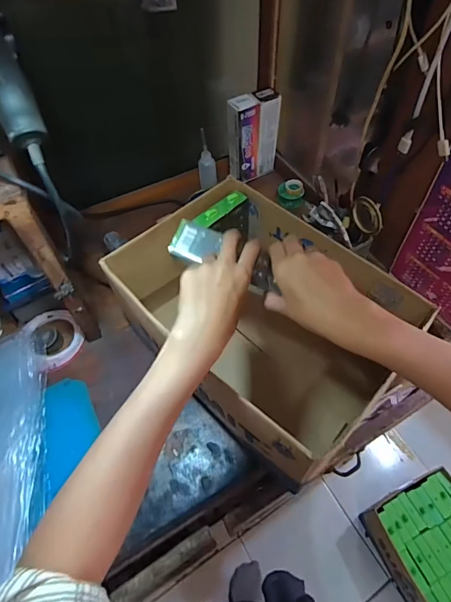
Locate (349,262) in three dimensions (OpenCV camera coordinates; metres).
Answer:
(0.163, -0.053, 0.498)

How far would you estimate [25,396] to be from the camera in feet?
1.873

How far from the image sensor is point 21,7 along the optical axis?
595 mm

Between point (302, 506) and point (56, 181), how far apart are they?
1.066 metres

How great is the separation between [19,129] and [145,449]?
0.968ft

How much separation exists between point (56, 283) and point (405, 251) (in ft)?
1.657

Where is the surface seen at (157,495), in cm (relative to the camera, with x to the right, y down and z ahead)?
(-8.3, 23.8, 50.9)

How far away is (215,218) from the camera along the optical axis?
54.2 centimetres

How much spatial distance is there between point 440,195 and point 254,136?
380 mm

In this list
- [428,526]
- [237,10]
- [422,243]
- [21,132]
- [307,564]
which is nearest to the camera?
[21,132]

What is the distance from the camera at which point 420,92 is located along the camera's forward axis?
0.410m

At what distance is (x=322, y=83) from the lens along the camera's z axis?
798 millimetres

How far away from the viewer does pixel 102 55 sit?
71.4 centimetres

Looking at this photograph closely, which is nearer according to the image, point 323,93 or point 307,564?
point 323,93

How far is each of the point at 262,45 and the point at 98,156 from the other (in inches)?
15.17

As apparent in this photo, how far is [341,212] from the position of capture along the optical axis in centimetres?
63.9

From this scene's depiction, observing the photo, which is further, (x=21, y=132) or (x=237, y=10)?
(x=237, y=10)

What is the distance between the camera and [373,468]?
4.103 ft

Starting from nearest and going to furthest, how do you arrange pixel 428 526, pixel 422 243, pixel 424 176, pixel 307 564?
pixel 424 176, pixel 422 243, pixel 428 526, pixel 307 564

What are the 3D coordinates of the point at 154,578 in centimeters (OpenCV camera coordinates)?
(-8.1, 32.1, 48.9)

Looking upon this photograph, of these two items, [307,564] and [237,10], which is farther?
[307,564]

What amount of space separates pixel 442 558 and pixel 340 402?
0.702 m

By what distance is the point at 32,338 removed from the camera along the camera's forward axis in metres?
0.612
